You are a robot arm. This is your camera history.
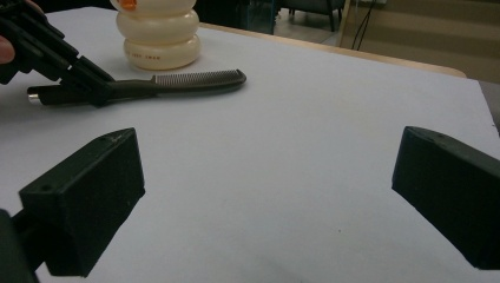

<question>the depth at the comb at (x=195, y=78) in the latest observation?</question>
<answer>Approx. 29.1 centimeters</answer>
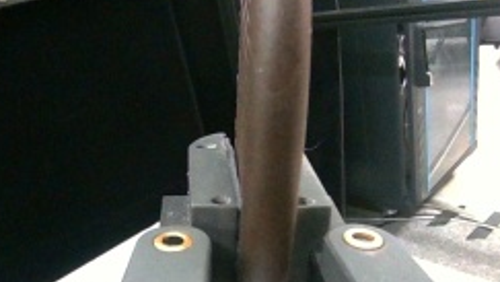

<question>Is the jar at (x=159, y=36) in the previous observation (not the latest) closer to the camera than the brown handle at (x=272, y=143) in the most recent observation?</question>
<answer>No</answer>
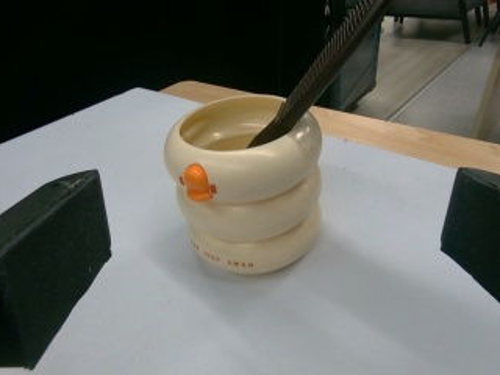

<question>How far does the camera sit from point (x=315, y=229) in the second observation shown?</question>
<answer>Approx. 8.4 centimeters</answer>
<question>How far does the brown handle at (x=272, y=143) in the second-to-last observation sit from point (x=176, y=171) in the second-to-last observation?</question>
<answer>Approx. 136.3 centimeters</answer>
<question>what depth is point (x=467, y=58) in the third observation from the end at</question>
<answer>Approx. 115.0 centimeters</answer>
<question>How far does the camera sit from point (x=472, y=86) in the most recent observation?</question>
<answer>Approx. 205.8 centimeters</answer>
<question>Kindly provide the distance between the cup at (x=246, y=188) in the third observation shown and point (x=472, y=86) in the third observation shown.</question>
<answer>Approx. 239.3 centimeters</answer>
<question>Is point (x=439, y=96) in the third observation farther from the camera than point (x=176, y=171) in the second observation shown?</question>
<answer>Yes</answer>
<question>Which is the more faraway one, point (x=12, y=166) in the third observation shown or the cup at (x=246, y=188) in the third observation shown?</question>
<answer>Point (x=12, y=166) in the third observation shown</answer>
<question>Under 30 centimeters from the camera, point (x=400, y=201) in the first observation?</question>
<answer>Yes</answer>
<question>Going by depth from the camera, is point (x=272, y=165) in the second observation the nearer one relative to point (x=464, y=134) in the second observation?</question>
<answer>Yes</answer>
